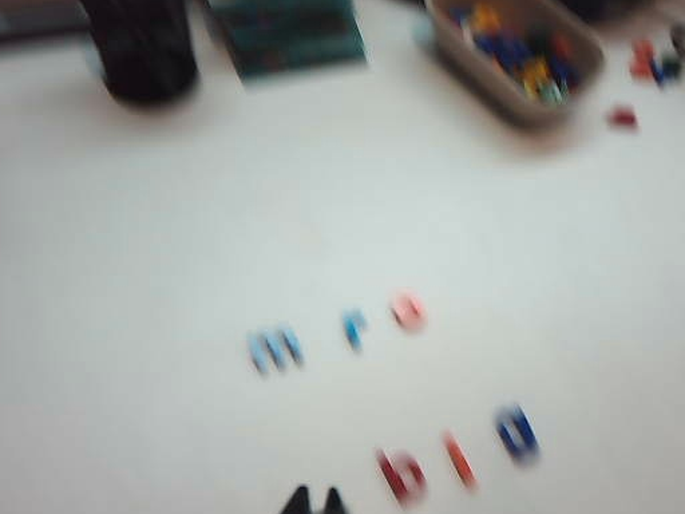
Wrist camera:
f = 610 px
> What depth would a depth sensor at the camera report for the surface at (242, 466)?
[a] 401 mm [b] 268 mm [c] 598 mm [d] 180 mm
a
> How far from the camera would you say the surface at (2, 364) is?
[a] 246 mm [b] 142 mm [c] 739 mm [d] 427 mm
d
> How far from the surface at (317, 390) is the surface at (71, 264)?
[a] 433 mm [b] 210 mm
b
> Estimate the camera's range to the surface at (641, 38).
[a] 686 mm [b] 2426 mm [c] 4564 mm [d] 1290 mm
a
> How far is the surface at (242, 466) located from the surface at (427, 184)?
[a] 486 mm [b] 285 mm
b
